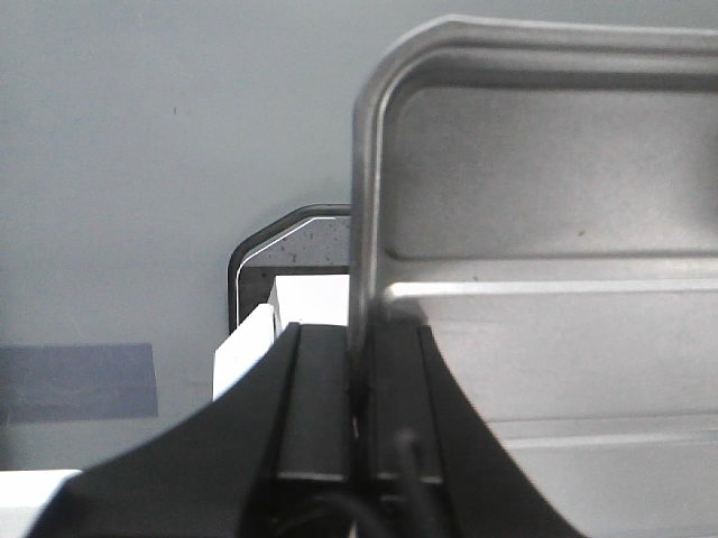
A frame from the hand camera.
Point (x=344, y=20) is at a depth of 987 mm.
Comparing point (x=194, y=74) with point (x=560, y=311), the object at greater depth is point (x=194, y=74).
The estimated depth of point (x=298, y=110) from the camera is 920 mm.
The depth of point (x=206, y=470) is 71 mm.
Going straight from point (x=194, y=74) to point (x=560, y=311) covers 848 mm.
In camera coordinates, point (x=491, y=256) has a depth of 129 mm.
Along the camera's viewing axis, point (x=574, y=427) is 172 mm out.
